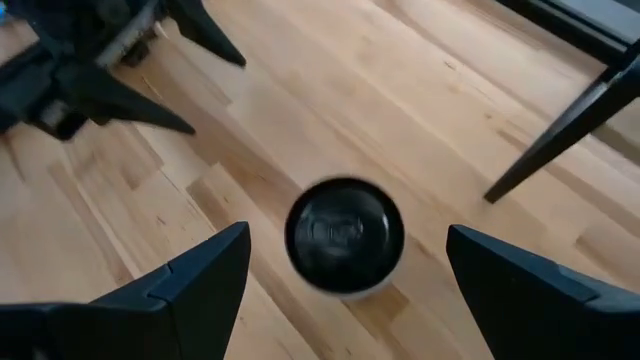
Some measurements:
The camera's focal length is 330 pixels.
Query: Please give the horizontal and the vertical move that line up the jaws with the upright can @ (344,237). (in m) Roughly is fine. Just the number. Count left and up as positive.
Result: +0.00, -0.02
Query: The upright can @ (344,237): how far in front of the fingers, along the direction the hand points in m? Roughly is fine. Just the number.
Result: 0.03
